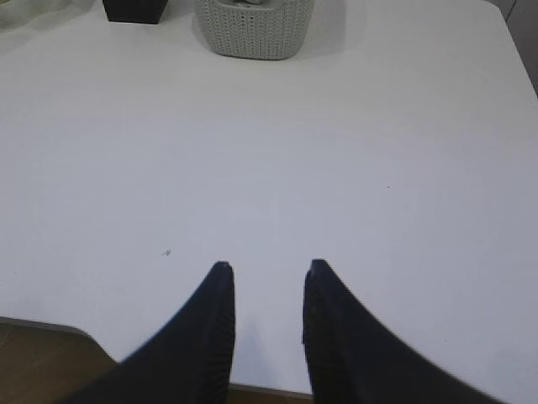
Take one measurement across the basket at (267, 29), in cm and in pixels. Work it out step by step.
Physical span: about 13.3 cm
Opposite edges: (201, 29), (306, 29)
Span in the image = 306 - 201 = 105 px
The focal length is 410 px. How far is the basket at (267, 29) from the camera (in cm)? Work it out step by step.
Depth = focal length * physical span / span in the image = 410 * 13.3 / 105 = 51.9 cm
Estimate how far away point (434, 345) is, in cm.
32.0
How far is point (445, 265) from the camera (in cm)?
36.1
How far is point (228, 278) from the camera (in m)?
0.105
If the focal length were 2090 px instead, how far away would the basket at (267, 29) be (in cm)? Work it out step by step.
Depth = focal length * physical span / span in the image = 2090 * 13.3 / 105 = 264.7 cm
